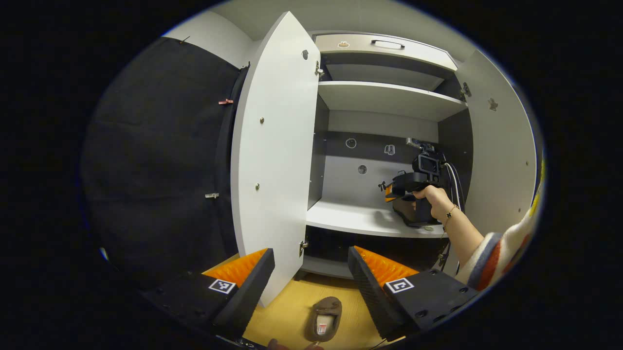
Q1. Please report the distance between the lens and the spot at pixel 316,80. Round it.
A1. about 37 cm

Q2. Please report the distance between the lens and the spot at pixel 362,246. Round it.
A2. about 57 cm

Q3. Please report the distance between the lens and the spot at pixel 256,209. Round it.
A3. about 22 cm

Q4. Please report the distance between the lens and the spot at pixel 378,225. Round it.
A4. about 42 cm

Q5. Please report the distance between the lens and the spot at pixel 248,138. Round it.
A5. about 18 cm

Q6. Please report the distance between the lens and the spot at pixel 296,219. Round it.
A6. about 37 cm

